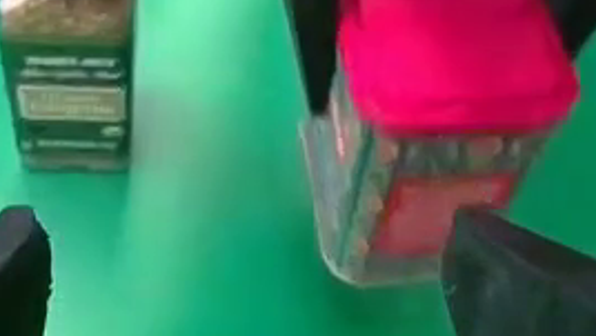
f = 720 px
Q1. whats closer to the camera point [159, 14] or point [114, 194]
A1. Point [114, 194] is closer.

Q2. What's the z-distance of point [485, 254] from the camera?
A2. The depth is 9.7 centimetres.

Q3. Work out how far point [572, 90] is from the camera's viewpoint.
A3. Maybe 16.7 centimetres.

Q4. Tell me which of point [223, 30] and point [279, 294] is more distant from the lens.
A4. Point [223, 30] lies farther out.

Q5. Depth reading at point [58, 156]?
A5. Close to 25.7 centimetres.

